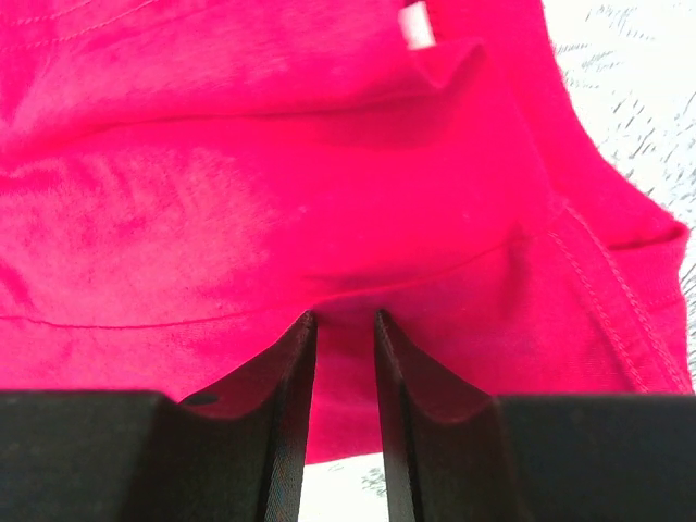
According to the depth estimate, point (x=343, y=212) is 13.2 centimeters from the camera.
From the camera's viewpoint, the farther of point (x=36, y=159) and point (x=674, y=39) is point (x=36, y=159).
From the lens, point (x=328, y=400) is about 16.0 centimeters away.
